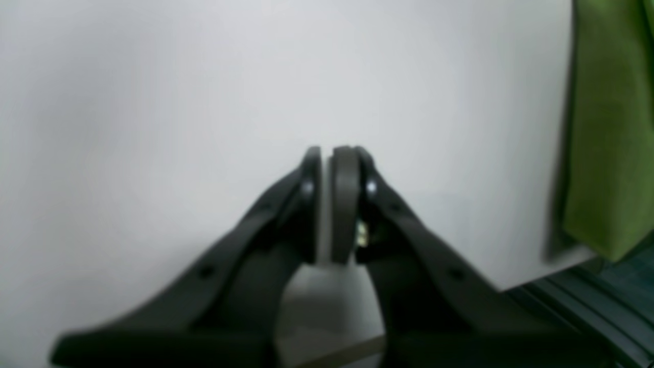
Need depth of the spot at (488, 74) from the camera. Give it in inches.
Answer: 4.7 inches
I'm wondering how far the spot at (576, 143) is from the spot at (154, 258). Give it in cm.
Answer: 21.2 centimeters
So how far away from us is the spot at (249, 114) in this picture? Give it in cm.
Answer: 10.2 centimeters
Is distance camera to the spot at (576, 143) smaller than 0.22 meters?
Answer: yes
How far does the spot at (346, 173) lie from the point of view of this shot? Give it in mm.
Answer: 95 millimeters
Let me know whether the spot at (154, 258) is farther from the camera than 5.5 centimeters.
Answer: yes
